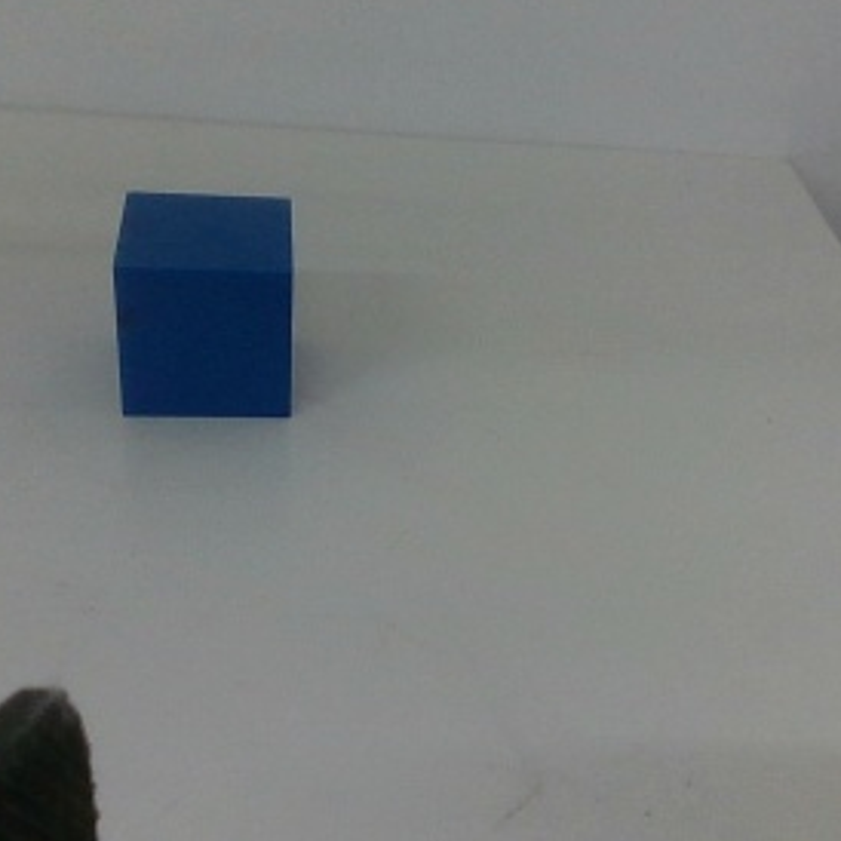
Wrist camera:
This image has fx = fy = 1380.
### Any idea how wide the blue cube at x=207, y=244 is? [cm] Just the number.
5.0

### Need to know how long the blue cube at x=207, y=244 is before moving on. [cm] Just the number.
7.3

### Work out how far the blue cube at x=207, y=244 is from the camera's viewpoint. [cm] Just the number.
42.1

